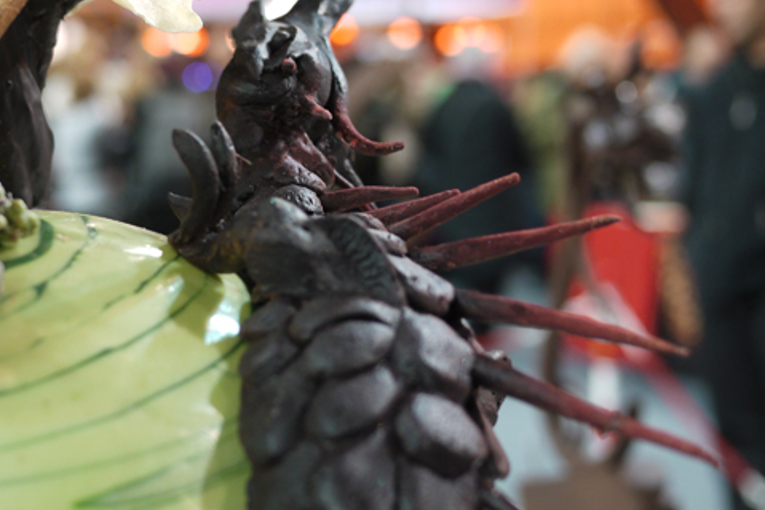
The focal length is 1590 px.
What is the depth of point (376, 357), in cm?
36.2
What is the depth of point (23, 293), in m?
0.394
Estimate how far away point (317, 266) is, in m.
0.378
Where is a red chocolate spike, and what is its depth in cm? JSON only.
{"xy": [575, 408], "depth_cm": 37.3}
